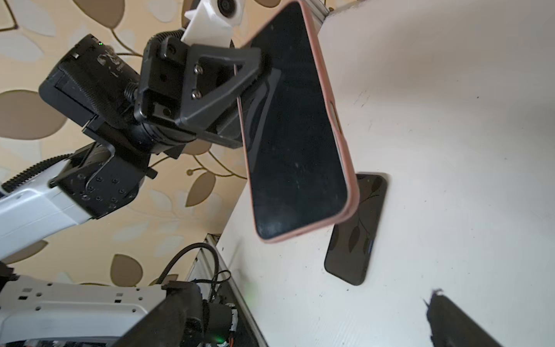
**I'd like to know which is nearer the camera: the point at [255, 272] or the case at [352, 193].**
The case at [352, 193].

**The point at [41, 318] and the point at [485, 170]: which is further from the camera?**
The point at [41, 318].

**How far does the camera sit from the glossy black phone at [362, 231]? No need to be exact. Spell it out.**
Thirty-seven centimetres.

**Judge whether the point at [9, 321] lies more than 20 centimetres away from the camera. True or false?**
True.

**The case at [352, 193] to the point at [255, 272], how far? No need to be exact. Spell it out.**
Forty-six centimetres.

